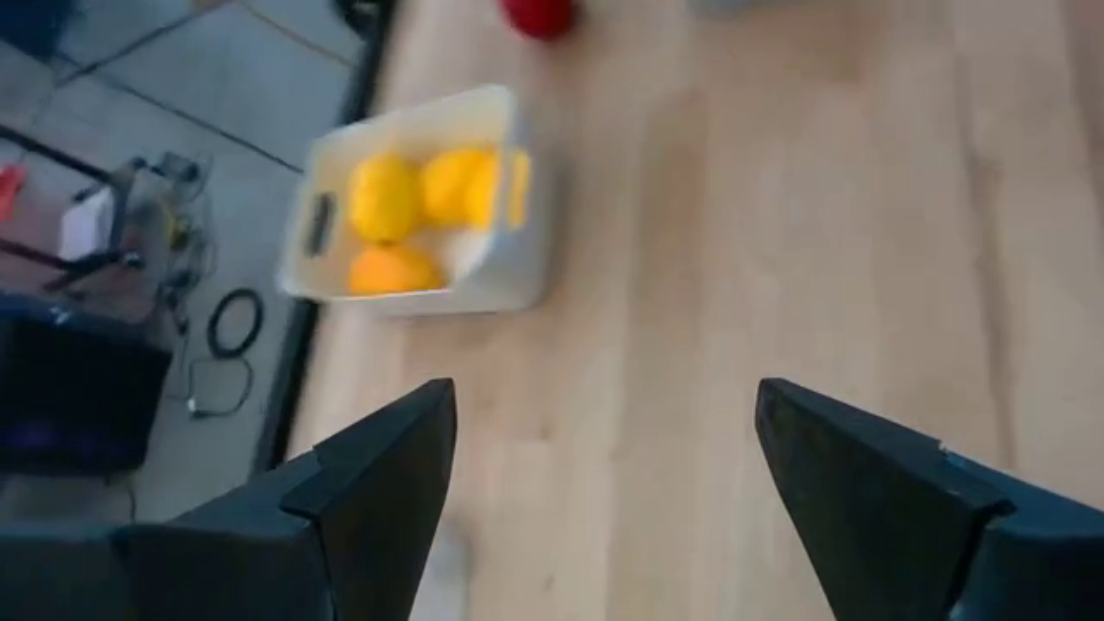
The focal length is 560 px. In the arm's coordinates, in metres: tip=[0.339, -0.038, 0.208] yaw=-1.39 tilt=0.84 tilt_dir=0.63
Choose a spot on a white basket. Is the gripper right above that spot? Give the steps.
White basket: at (495, 264)
Spot straight below the gripper: (761, 496)
Gap right in the picture ≈ -0.130 m
Gap up in the picture ≈ 0.137 m
Picture right, in the arm's axes = (cos(yaw), sin(yaw)) = (cos(-1.39), sin(-1.39)) = (0.180, -0.984)
Picture up, in the arm's axes = (-sin(yaw), cos(yaw)) = (0.984, 0.180)
Move = gap right × picture right + gap up × picture up = -0.130 × (0.180, -0.984) + 0.137 × (0.984, 0.180) = (0.111, 0.153) m
Target = tip + move = (0.339, -0.038) + (0.111, 0.153) = (0.450, 0.115) m
Distance to move = √(0.111² + 0.153²) = 0.189 m
Lined up (within 0.02 m)? 0.189 ≥ 0.02, so no
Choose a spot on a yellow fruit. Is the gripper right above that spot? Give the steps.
Yellow fruit: at (385, 197)
Spot straight below the gripper: (761, 496)
Gap right in the picture ≈ -0.224 m
Gap up in the picture ≈ 0.211 m
Picture right, in the arm's axes = (cos(yaw), sin(yaw)) = (cos(-1.39), sin(-1.39)) = (0.180, -0.984)
Picture up, in the arm's axes = (-sin(yaw), cos(yaw)) = (0.984, 0.180)
Move = gap right × picture right + gap up × picture up = -0.224 × (0.180, -0.984) + 0.211 × (0.984, 0.180) = (0.167, 0.258) m
Target = tip + move = (0.339, -0.038) + (0.167, 0.258) = (0.506, 0.220) m
Distance to move = √(0.167² + 0.258²) = 0.307 m
Lined up (within 0.02 m)? 0.307 ≥ 0.02, so no
